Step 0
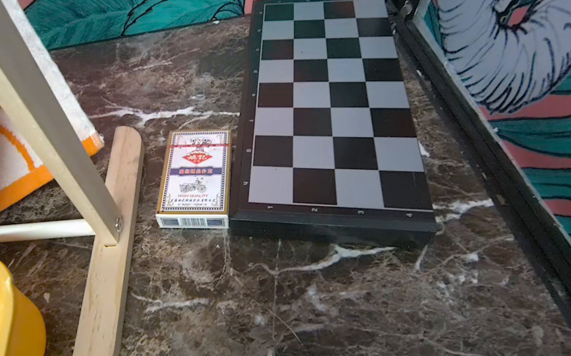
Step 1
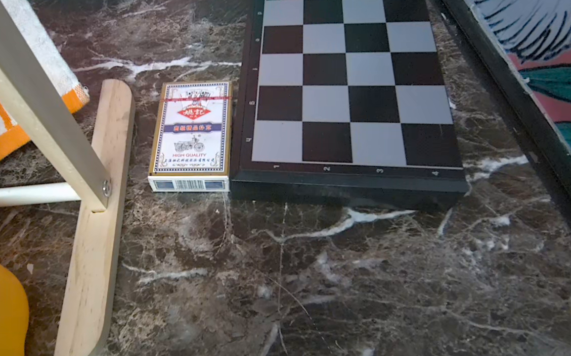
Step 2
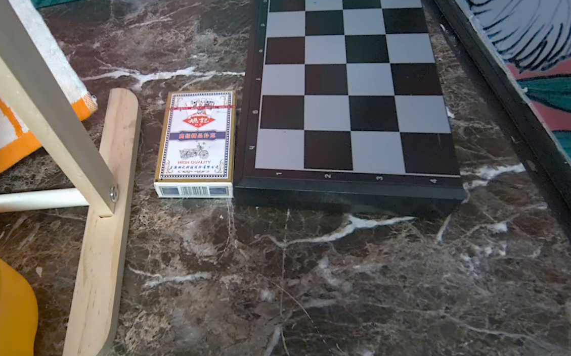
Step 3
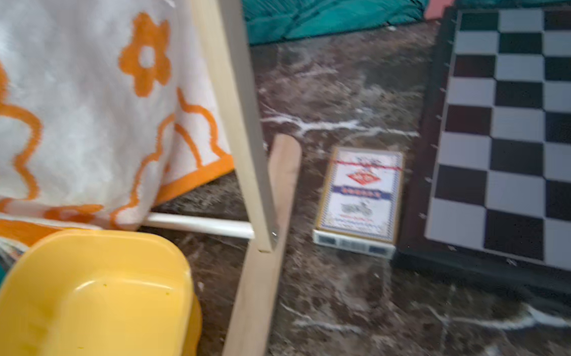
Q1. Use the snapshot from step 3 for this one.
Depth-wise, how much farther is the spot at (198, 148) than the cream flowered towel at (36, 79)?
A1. 6.3 inches

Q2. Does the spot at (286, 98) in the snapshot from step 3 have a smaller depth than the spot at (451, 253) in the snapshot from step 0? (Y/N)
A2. N

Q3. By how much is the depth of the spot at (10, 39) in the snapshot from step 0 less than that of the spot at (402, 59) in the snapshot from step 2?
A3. 6.8 inches

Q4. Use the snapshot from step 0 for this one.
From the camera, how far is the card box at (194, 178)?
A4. 11.0 inches

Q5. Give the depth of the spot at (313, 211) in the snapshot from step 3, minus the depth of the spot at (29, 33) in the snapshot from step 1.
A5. 4.1 inches

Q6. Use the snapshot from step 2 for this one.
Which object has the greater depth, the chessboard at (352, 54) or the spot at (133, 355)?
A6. The chessboard at (352, 54)

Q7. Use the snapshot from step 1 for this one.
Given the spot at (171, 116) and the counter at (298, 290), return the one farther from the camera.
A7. The spot at (171, 116)

